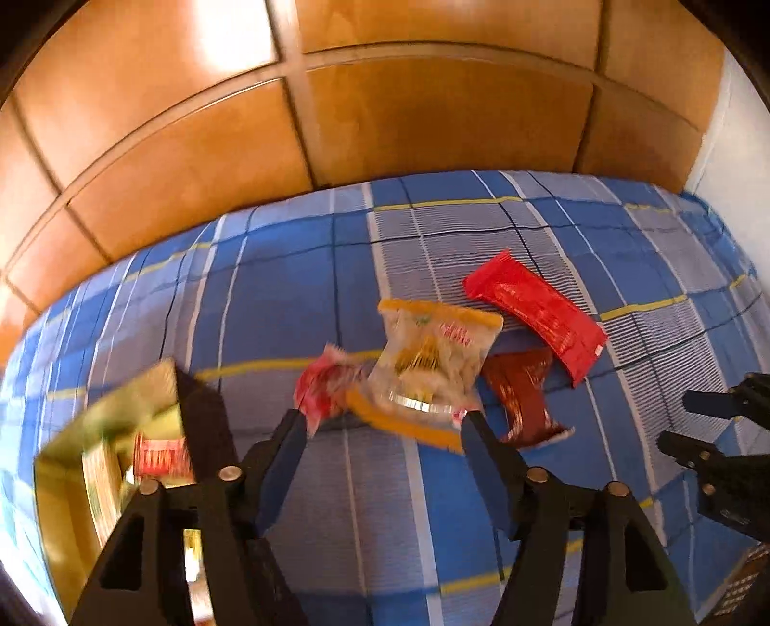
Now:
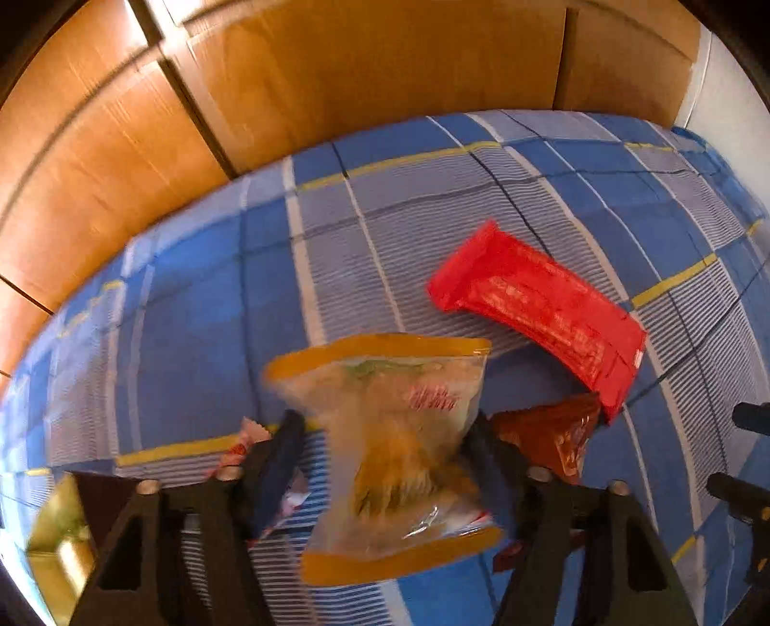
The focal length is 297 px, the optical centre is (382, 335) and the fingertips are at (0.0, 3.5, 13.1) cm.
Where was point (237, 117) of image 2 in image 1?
[331, 140]
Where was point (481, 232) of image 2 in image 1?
[499, 257]
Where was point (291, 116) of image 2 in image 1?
[372, 151]
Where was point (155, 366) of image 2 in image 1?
[247, 308]
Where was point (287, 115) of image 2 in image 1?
[369, 149]
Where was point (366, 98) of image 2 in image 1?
[429, 148]
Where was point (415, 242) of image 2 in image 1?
[455, 259]
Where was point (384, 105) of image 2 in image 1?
[441, 155]
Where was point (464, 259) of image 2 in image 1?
[486, 271]
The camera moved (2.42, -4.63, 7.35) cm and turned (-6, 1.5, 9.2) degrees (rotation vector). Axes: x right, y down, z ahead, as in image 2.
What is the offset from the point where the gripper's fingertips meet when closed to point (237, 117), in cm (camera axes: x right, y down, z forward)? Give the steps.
Match in image 1: (331, 140)
Lens distortion: too large to triangulate
Depth ≈ 18.4 cm
Right of the camera ≈ -12.7 cm
Down from the camera ≈ -19.2 cm
Offset = (right, down, depth) - fingertips = (-12.7, -19.2, 18.4) - (0.0, 3.5, 13.1) = (-12.7, -22.7, 5.3) cm
If I closed now, would that point be between the fingertips? no
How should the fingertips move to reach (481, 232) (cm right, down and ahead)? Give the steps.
Match in image 1: (499, 257)
Lens distortion: too large to triangulate
Depth ≈ 14.2 cm
Right of the camera ≈ 5.2 cm
Down from the camera ≈ -5.4 cm
Offset = (right, down, depth) - fingertips = (5.2, -5.4, 14.2) - (0.0, 3.5, 13.1) = (5.2, -8.9, 1.1) cm
If I closed now, would that point be between the fingertips? no
